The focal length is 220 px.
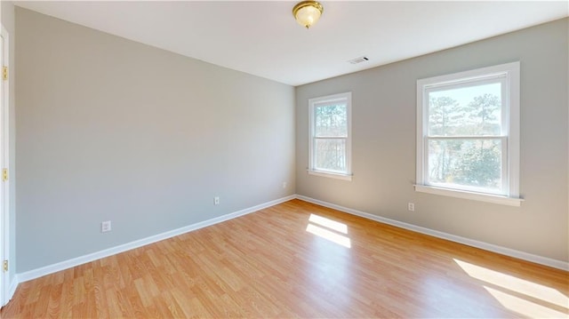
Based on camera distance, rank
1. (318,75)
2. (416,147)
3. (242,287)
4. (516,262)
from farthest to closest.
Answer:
(318,75) → (416,147) → (516,262) → (242,287)

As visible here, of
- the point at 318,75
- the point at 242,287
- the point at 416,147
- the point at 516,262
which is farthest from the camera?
the point at 318,75

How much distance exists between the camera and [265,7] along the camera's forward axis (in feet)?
6.73

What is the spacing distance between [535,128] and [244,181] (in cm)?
386

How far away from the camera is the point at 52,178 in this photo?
2.25 m

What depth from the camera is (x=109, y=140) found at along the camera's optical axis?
2580 mm

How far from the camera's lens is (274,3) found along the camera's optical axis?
2002 mm

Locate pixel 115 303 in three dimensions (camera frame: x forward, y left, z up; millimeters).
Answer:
(1855, 1398, -1189)

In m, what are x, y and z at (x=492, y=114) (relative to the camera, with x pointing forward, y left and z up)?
(2.67, -2.48, 0.54)

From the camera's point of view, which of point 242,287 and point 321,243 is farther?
point 321,243

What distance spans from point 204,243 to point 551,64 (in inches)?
172

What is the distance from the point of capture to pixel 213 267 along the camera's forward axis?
7.80 feet

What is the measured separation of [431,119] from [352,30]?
1.71 metres

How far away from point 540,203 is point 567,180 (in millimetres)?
314

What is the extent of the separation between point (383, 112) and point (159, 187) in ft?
11.4

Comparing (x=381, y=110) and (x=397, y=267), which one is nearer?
(x=397, y=267)

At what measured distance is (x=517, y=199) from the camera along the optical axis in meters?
2.51

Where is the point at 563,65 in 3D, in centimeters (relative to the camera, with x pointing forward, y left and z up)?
(226, -280, 95)

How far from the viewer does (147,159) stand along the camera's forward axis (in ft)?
9.41

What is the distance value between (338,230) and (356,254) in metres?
0.69

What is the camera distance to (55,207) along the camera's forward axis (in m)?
2.29

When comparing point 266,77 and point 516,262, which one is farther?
point 266,77

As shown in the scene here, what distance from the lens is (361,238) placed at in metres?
3.05
